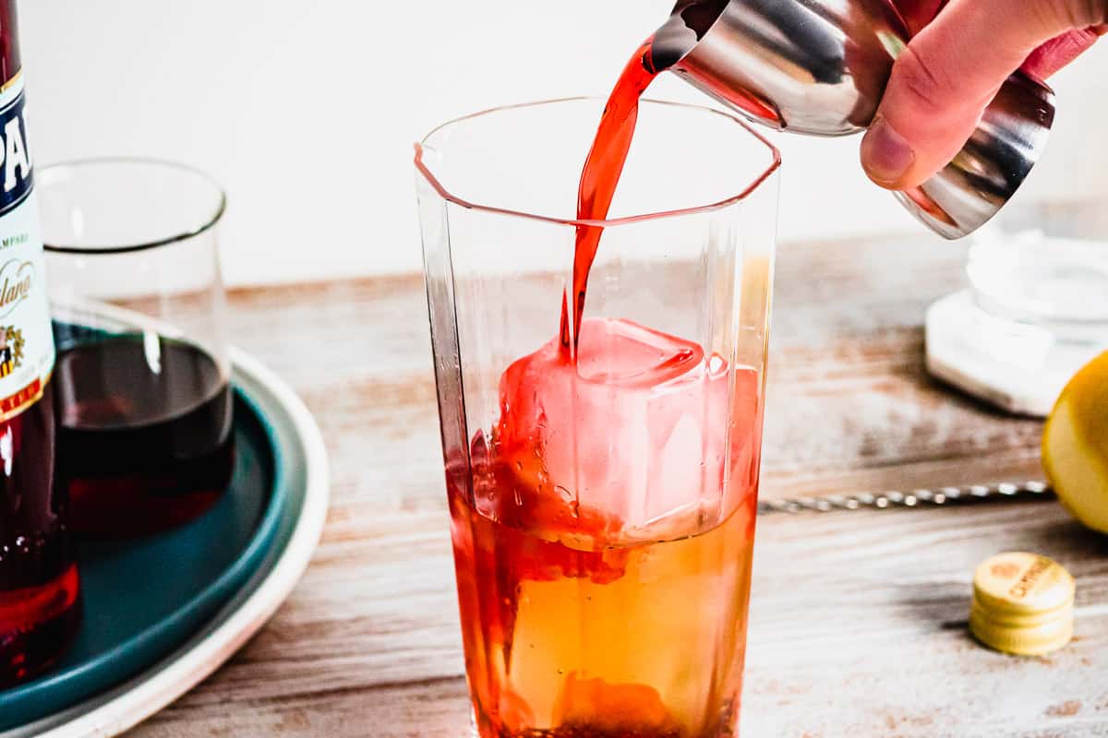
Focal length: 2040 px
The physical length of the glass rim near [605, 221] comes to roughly 7.8 cm.
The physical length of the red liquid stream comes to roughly 7.3 cm.
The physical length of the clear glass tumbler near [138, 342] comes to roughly 10.6 cm.
